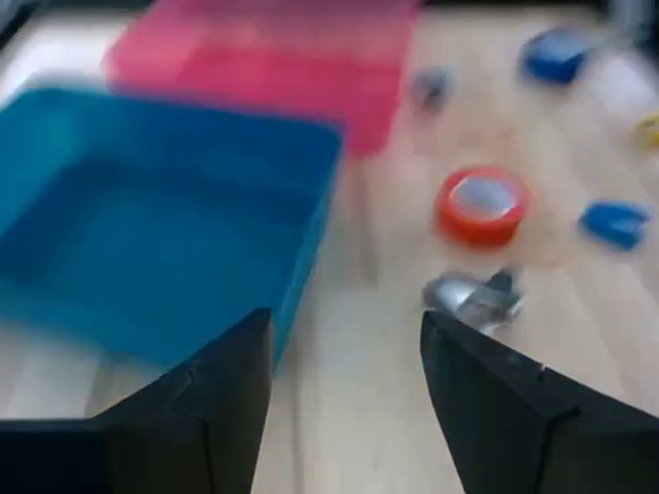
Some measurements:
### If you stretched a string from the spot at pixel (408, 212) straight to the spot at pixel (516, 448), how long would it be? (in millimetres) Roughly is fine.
287

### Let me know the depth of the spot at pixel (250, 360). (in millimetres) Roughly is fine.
80

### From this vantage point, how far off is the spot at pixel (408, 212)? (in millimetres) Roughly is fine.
347

